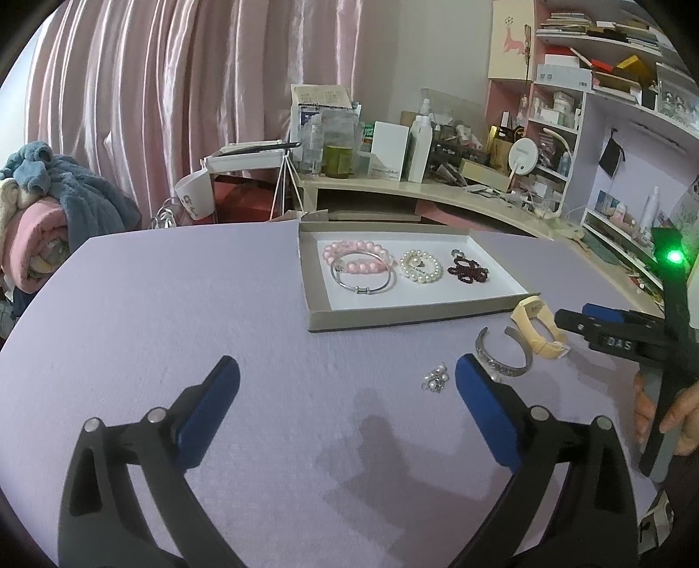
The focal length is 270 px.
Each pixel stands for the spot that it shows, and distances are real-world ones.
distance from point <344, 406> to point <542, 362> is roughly 8.6 inches
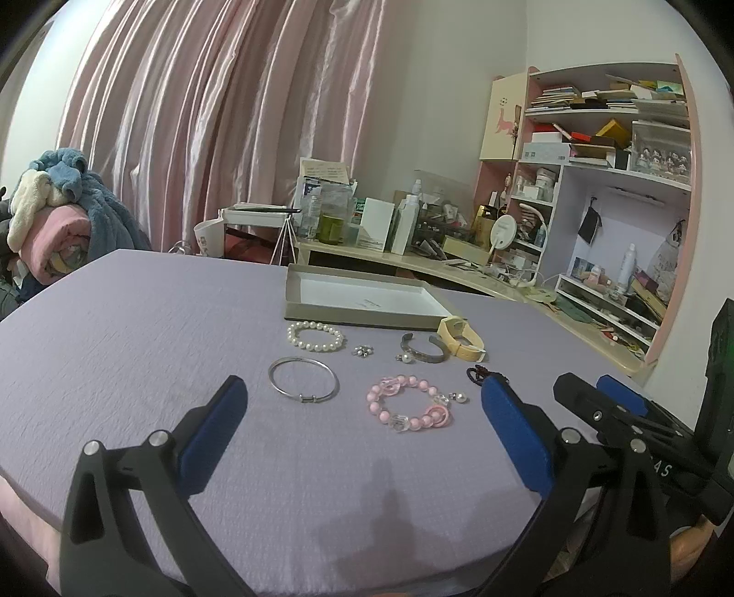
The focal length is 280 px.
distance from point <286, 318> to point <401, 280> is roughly 11.7 inches
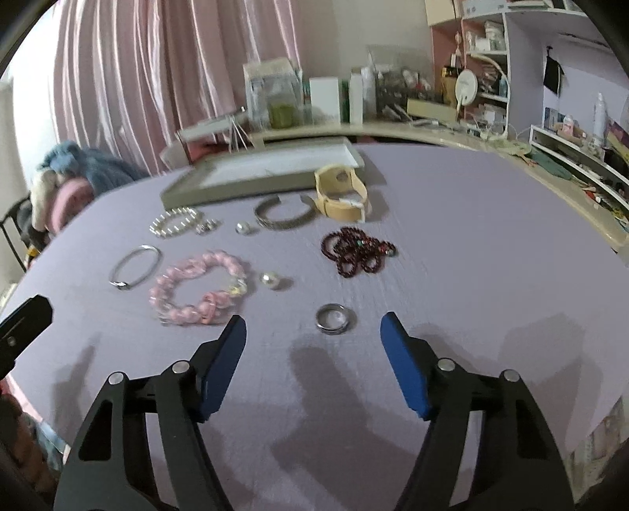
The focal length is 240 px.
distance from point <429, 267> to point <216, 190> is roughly 10.6 inches
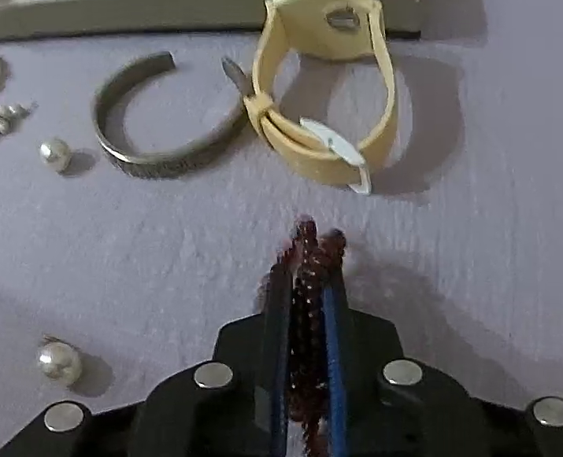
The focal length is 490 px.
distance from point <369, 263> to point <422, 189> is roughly 1.3 inches
